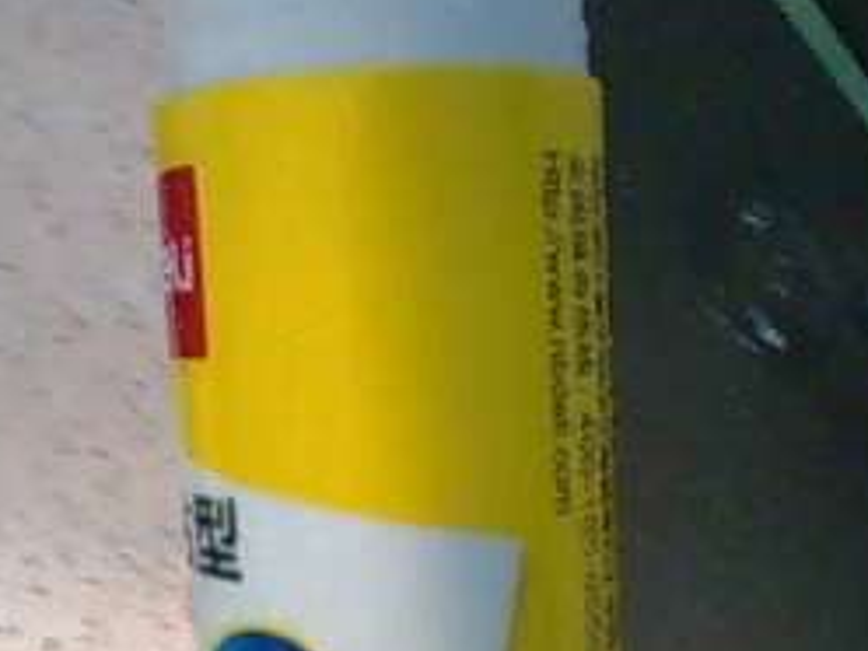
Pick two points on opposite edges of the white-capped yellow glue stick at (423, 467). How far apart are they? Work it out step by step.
True size ≈ 2.3 cm
Edge pixels: (191, 476), (611, 461)
Apparent size = √((611 − 191)² + (476 − 461)²) = 420 px
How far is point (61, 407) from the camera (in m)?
0.34
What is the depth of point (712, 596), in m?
0.27
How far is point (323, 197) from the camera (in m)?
0.07
